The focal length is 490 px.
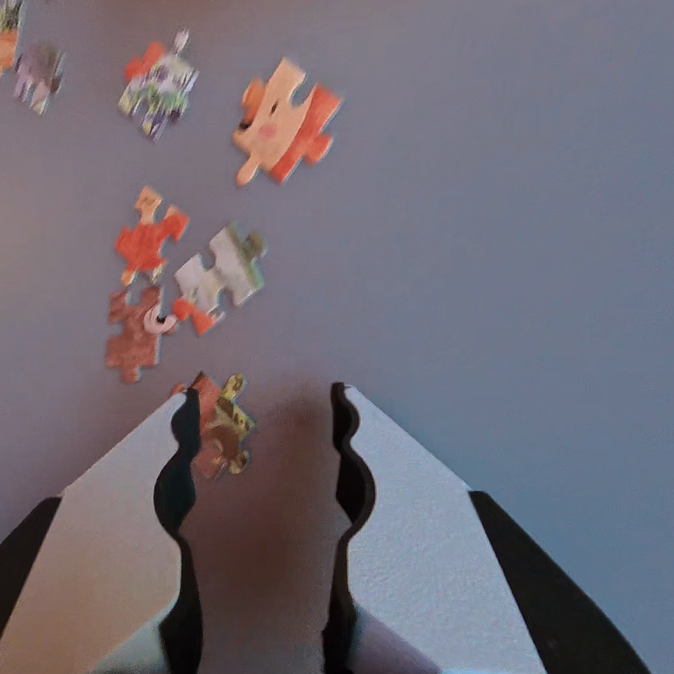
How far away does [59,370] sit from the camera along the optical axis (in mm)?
232

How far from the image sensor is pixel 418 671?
5.9cm

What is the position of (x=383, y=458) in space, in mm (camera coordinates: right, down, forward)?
(9, 27, 102)

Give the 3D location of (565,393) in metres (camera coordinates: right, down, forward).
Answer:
(0.060, 0.018, 0.141)

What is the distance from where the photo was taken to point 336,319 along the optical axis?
17.4 cm

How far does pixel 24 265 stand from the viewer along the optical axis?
25.7 cm

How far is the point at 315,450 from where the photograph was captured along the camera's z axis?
166mm

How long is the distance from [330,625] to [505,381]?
9.5cm

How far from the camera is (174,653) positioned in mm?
62

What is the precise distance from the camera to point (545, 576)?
7.6 cm

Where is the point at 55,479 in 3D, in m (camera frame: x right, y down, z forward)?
(-0.142, 0.072, 0.219)

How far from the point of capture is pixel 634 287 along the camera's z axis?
14.2cm

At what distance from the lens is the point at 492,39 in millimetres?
172
